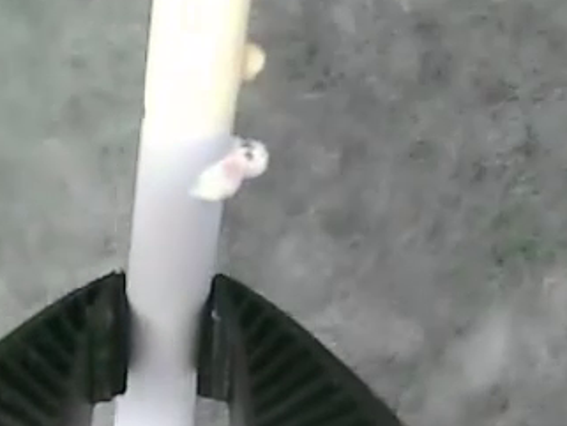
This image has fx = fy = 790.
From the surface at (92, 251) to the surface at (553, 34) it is 3.5 inches.
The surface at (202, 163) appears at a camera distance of 4.1 inches.
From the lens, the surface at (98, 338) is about 4.4 inches away.
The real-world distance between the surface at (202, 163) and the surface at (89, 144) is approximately 1.5 inches.
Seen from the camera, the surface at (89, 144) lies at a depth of 5.4 inches.
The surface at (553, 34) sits 5.5 inches from the camera.
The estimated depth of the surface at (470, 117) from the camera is 5.6 inches.
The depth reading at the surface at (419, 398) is 6.2 inches.
